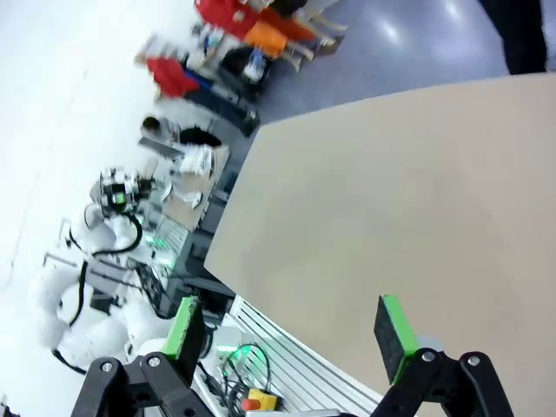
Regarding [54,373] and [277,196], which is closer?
[277,196]

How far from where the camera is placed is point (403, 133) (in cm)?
60.7

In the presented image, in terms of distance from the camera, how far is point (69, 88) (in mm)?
3367

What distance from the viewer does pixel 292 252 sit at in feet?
2.508

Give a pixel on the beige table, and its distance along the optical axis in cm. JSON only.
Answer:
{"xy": [391, 190], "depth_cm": 58.3}

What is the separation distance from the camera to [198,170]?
7.375ft

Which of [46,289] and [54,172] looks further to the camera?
[54,172]

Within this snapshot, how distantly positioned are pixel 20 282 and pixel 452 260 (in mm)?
4835

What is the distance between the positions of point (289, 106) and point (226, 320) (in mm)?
2559

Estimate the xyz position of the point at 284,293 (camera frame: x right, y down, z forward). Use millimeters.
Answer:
(12, 187, 728)

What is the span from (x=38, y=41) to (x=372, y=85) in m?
4.399

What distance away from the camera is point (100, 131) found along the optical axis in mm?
3705

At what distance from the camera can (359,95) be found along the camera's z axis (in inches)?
89.89

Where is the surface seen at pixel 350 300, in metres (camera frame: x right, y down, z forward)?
(0.133, 0.161, 0.563)

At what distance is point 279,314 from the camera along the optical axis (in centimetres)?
71.3

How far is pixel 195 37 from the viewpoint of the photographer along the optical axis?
4.188 metres

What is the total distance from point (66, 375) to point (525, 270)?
487.8cm

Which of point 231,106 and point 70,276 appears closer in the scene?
point 70,276
